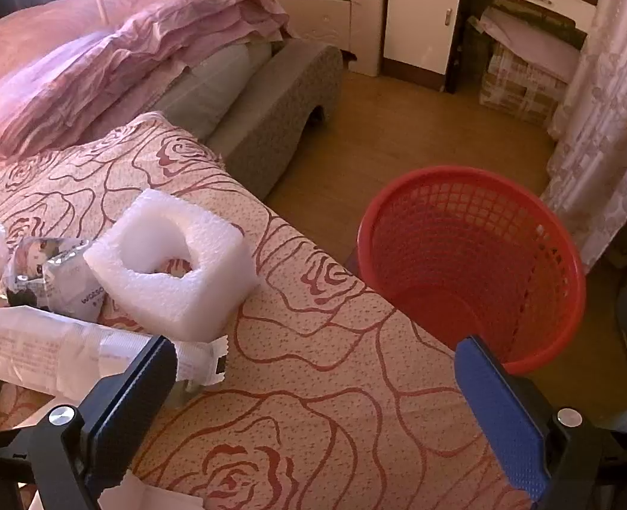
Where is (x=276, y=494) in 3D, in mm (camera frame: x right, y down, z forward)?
(-17, 113, 147)

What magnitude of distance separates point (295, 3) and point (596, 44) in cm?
120.2

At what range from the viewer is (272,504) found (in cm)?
14.4

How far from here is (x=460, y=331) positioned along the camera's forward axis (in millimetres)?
425

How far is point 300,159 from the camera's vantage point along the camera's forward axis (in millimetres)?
1138

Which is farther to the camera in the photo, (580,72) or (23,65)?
(580,72)

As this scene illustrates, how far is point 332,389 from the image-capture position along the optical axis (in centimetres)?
17.8

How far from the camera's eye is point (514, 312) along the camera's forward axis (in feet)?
1.165

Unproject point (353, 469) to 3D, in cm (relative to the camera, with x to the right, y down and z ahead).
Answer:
(1.9, 10.2, 15.4)

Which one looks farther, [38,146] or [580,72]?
[580,72]

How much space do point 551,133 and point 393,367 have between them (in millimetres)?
1391

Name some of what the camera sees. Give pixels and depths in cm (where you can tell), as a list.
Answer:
- crumpled foil wrapper (45, 272): 17.6 cm
- white foam block (174, 260)
- rose-patterned bed cover (314, 412): 17.1 cm
- long white packet (75, 355): 13.4 cm
- red basket (473, 263): 39.4 cm

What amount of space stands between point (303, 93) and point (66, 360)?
0.996 meters

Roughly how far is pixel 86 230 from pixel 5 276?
0.251 ft

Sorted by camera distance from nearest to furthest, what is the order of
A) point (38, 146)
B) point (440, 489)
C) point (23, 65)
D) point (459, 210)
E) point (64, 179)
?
1. point (440, 489)
2. point (64, 179)
3. point (459, 210)
4. point (38, 146)
5. point (23, 65)

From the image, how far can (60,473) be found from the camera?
48 millimetres

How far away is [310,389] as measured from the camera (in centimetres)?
17.8

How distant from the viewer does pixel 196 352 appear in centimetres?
15.0
